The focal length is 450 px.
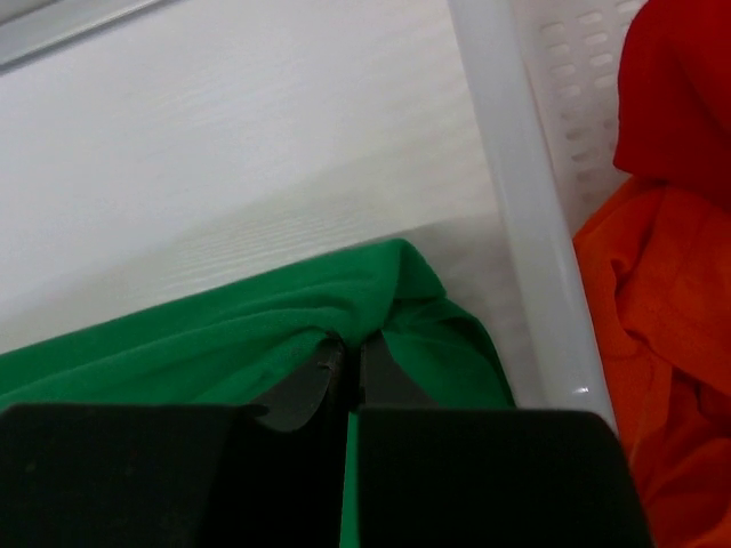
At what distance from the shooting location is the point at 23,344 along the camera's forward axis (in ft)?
0.784

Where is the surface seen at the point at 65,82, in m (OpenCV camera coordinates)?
(-0.163, -0.099, 0.232)

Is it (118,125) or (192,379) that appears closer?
(192,379)

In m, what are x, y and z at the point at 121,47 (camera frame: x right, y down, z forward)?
(-0.130, -0.115, 0.228)

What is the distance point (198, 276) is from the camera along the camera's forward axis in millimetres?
224

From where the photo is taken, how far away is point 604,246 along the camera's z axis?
15.2 centimetres

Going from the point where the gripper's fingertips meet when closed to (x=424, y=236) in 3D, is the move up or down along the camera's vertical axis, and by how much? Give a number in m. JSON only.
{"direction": "up", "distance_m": 0.035}

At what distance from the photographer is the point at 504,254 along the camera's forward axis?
203mm

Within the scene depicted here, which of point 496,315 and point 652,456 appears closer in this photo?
point 652,456

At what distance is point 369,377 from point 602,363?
93 millimetres

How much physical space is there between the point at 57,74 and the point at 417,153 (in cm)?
19.5

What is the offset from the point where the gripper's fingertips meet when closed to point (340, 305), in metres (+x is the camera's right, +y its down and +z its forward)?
(-0.006, -0.007, 0.004)

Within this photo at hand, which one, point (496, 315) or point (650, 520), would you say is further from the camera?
point (496, 315)

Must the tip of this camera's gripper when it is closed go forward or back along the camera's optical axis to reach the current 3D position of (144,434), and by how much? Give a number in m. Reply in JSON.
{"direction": "back", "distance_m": 0.116}

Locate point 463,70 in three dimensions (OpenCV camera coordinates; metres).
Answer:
(0.040, -0.091, 0.203)

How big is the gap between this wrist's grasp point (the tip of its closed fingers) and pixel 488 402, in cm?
6.2

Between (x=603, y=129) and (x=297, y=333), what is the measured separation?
154 mm

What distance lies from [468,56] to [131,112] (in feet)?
0.557

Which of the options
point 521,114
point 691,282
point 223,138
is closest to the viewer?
point 691,282

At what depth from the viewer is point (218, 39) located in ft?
0.721

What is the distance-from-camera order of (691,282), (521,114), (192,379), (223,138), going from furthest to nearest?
(223,138) → (521,114) → (192,379) → (691,282)

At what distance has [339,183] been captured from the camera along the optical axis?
213 millimetres

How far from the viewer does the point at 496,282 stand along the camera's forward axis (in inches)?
8.02

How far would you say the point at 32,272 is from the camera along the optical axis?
0.238 metres

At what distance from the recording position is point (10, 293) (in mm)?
240

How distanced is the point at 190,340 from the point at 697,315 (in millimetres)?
185

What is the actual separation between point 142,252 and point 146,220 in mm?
17
